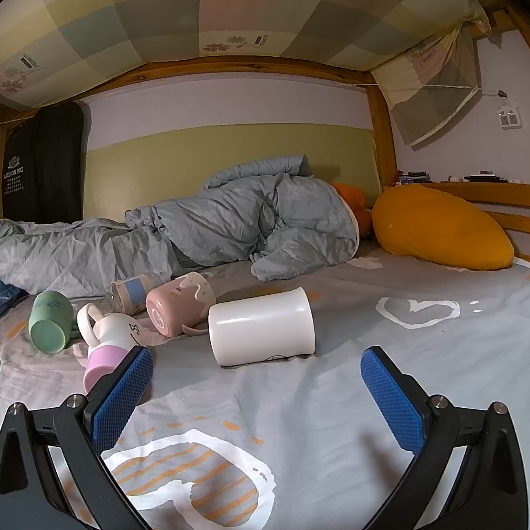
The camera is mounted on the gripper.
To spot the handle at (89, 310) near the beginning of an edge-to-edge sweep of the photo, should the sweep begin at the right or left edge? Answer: left
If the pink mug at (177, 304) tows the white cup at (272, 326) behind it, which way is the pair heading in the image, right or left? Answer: left
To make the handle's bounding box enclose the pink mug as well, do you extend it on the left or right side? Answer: right
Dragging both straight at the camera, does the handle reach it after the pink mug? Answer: no
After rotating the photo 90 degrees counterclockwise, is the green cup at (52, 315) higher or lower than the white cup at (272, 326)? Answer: lower
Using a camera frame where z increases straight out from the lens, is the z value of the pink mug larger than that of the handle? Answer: yes
